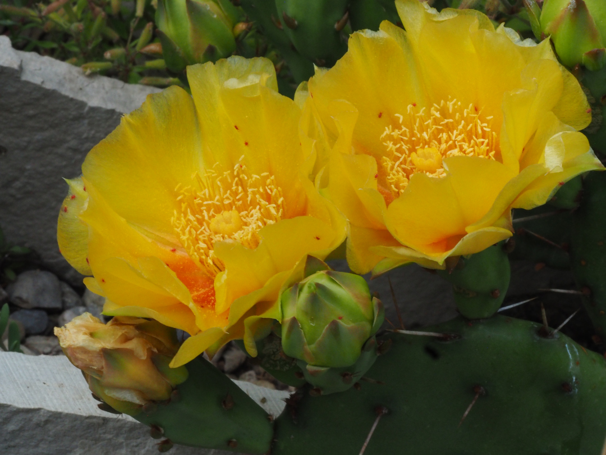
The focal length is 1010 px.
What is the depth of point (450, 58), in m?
0.27
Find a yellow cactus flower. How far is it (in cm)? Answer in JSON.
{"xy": [201, 207], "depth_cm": 29.6}
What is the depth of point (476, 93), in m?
0.28
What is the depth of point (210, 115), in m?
0.29
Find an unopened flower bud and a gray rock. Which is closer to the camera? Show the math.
Unopened flower bud: at (327, 317), depth ≈ 24.2 cm
Gray rock: at (36, 290), depth ≈ 44.1 cm
Compare the depths: 24.2 < 44.1
Closer: unopened flower bud
